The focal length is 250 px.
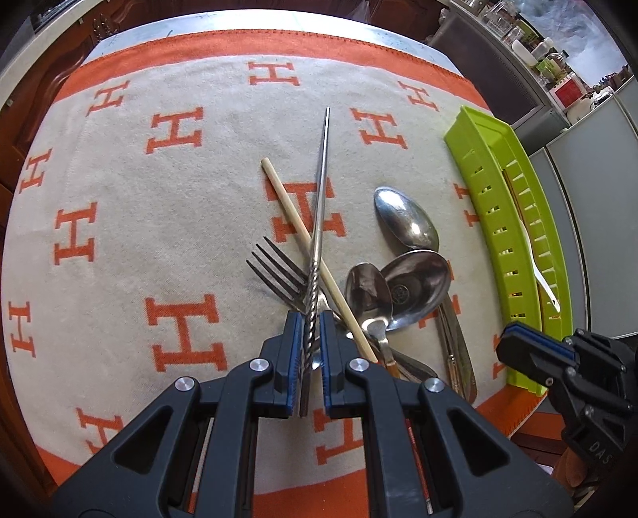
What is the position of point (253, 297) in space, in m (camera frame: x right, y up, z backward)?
(-0.034, -0.027, -0.137)

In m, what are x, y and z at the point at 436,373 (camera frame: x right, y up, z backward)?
(0.093, -0.093, -0.151)

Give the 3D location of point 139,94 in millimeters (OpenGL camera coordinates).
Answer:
(-163, 148, -152)

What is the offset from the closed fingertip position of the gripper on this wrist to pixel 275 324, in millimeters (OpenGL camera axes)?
(-21, -8, -6)

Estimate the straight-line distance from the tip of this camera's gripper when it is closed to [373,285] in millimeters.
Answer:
39

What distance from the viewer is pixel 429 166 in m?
0.201

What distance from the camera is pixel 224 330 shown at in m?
0.128

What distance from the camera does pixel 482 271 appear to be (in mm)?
186

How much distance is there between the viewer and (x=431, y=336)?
0.516 ft

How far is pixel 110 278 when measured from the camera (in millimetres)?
116

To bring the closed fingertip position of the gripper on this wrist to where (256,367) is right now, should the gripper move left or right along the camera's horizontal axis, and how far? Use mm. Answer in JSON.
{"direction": "left", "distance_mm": 19}

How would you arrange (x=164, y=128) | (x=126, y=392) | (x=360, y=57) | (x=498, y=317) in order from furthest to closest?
(x=360, y=57), (x=498, y=317), (x=164, y=128), (x=126, y=392)

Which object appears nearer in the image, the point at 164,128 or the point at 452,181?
the point at 164,128

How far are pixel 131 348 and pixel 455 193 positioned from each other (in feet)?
0.940

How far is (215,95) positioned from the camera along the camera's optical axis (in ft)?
0.551

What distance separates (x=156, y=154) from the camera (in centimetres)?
14.4

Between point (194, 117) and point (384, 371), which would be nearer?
point (384, 371)

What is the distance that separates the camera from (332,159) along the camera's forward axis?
17.5 centimetres

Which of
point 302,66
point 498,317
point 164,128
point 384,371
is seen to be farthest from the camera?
point 302,66

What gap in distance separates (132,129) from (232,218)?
5.04 inches

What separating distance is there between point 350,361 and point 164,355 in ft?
0.356

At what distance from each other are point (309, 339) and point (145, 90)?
255mm

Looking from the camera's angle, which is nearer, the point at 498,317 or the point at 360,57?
the point at 498,317

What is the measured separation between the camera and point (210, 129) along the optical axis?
0.159 meters

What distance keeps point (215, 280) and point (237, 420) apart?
9.4 cm

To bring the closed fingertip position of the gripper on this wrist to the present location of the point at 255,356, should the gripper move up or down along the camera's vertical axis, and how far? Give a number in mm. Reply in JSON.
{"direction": "down", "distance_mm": 26}

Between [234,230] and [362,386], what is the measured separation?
11.3cm
